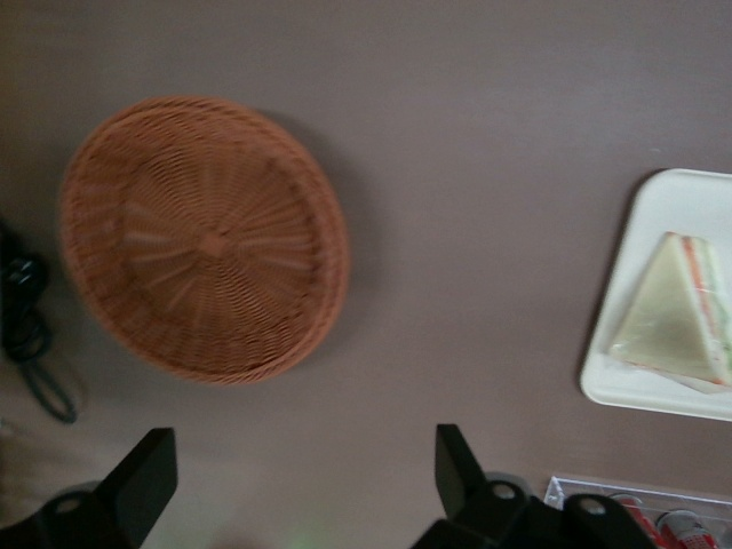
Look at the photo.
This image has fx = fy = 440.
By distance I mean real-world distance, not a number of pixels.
[INFO] Euclidean the point at (466,454)–the point at (299,447): 49.1 cm
[INFO] sensor-to-point at (372,482) distance: 58.0 cm
[INFO] farther from camera (the point at (335,74) vs the point at (554,356)): The point at (554,356)
[INFO] the point at (299,447) distance to camera: 57.1 cm
[INFO] measured depth of the point at (466,454): 12.4 cm
[INFO] the point at (685,408) distance to camera: 50.8 cm
[INFO] the point at (685,408) to the point at (160,525) dist: 71.0 cm
[INFO] range to the point at (160,525): 63.7 cm
